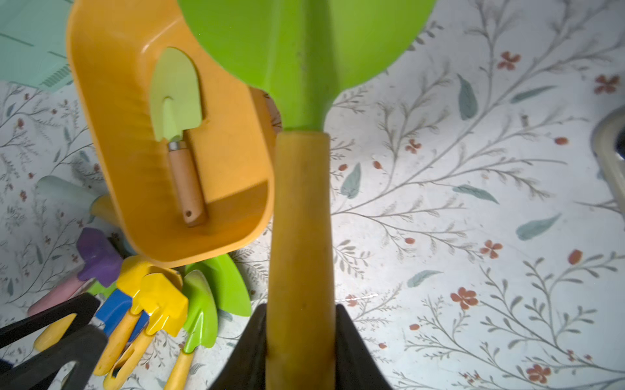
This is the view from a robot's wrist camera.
depth check: the point at (498, 251) vs the point at (87, 252), which is farther
The point at (87, 252).

depth check: the point at (186, 182) vs the point at (425, 65), which is farther
The point at (186, 182).

depth check: the point at (526, 120) vs the point at (84, 61), which is farther
The point at (84, 61).

distance from camera to the point at (456, 295)? In mm, please.
~200 mm.

Kindly provide the distance between the point at (87, 252) and the point at (526, 120). In mm, please.
~504 mm.

How distant is the point at (456, 295) from the point at (425, 65)? In mm, please.
~194 mm.

